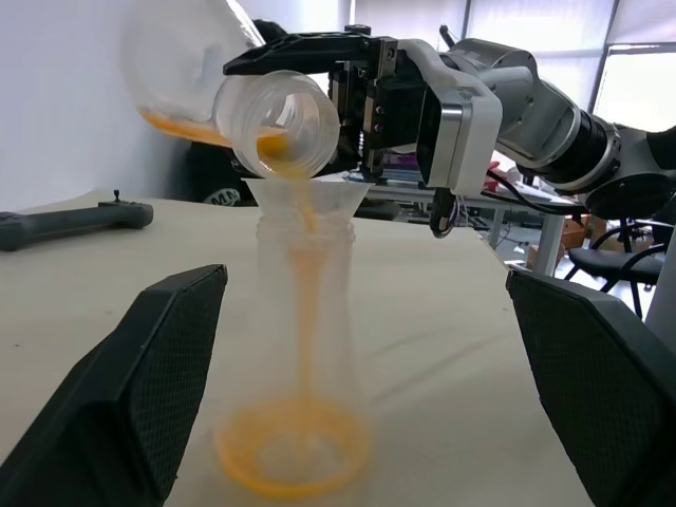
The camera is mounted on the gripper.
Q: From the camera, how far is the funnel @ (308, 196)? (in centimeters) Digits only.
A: 17.8
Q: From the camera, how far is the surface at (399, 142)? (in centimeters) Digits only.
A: 21.4
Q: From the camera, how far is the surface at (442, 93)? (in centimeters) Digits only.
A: 17.4
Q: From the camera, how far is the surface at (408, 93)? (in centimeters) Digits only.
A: 19.8
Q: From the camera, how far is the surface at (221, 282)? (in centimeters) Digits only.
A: 9.9
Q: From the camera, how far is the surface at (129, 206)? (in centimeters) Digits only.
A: 65.2
